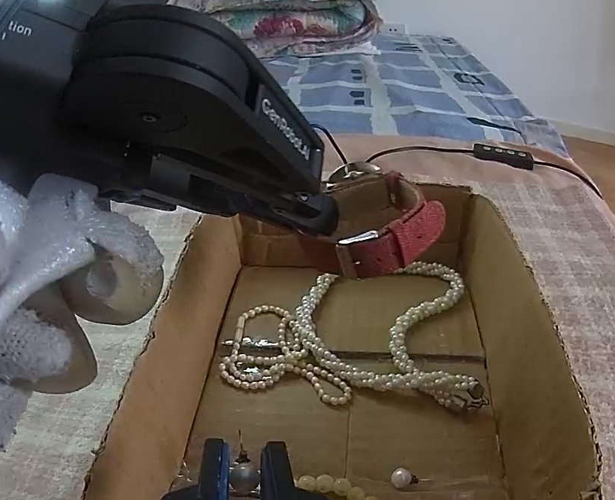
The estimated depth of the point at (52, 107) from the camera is eighty millimetres.
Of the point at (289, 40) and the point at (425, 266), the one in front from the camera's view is the point at (425, 266).
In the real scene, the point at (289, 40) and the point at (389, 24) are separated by five hundred sixty-four millimetres, point to point.
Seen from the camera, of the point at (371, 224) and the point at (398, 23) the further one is the point at (398, 23).
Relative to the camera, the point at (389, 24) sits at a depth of one thousand four hundred twenty-five millimetres.
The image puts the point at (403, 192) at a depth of two hundred two millimetres.
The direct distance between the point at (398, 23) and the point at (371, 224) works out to one thousand four hundred seventy-three millimetres.
